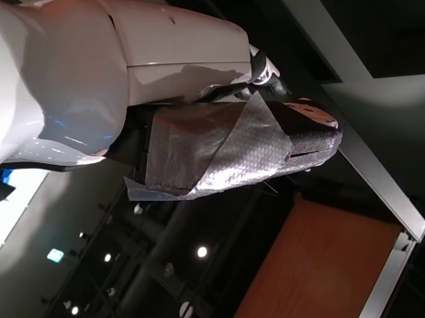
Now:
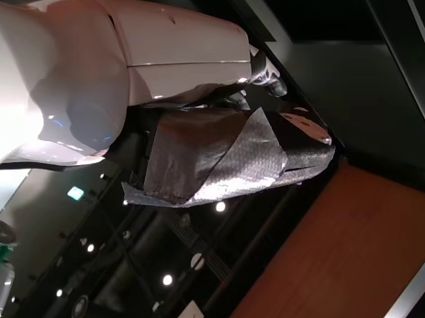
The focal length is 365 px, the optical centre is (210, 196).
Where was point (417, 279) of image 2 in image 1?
[373, 300]
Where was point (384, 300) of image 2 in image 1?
out of view
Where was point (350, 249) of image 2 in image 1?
[312, 279]
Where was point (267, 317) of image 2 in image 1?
out of view
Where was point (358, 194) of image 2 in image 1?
[314, 226]
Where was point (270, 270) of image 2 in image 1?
[243, 309]
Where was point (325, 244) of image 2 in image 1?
[290, 277]
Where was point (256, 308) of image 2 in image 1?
out of view
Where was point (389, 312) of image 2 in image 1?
out of view
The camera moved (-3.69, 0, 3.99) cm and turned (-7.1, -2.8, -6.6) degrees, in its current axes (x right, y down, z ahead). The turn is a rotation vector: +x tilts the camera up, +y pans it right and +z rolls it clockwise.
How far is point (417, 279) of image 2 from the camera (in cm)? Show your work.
In image 1: (373, 300)
Lens distortion: small
With the camera's turn undone = (373, 300) rotated by (7.1, 2.8, 6.6) degrees = (379, 273)
Shift in x = 379 − 417 = -38 px
Pixels from centre = 379 − 210 = 169 px
Depth = (focal length × move right − pixels from centre × move ahead) / shift = (365 × (-3.69) − 169 × 3.99) / (-38) = (-1346.85 − 674.31) / (-38) = -2021.16 / (-38) = 53.2 cm
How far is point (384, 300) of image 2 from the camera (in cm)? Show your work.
In image 1: out of view, so can't triangulate
Estimated depth ≈ 54.6 cm
